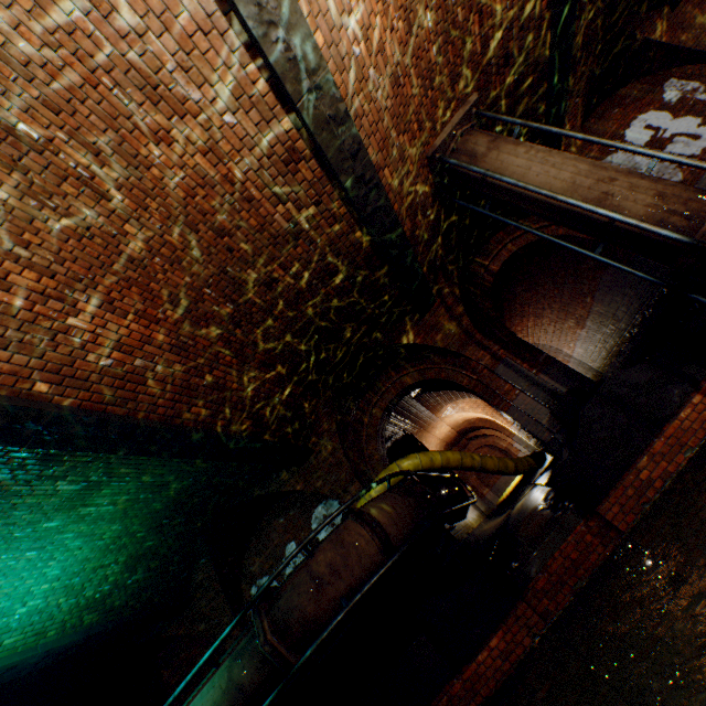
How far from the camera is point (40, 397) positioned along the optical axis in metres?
4.03

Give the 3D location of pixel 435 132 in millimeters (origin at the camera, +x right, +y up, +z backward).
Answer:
(1482, 3970, -6367)

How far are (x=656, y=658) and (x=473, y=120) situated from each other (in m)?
9.06

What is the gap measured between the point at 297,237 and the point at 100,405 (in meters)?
3.56

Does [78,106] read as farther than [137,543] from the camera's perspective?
No

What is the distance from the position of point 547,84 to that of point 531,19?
153 centimetres

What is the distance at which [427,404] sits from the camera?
48.1 ft

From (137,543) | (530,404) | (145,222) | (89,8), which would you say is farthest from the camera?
(530,404)

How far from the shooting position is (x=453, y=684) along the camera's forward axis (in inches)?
223

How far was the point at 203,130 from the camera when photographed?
12.5 ft

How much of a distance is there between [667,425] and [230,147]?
7465 mm

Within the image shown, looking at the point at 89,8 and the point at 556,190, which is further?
the point at 556,190

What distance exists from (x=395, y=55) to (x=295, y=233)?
2792 millimetres

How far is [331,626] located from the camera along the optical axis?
482 cm

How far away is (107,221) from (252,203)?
168 cm

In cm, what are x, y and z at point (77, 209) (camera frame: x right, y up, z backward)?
(-279, 146, -358)

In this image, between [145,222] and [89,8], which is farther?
[145,222]

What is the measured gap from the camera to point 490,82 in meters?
6.54

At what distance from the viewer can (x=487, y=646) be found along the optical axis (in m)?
5.64

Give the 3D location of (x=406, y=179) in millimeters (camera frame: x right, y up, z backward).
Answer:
(953, 3093, -6285)

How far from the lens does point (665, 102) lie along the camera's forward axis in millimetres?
9461

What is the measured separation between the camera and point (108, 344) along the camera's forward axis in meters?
4.41

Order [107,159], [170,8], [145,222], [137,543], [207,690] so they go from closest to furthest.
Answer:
1. [170,8]
2. [107,159]
3. [145,222]
4. [207,690]
5. [137,543]
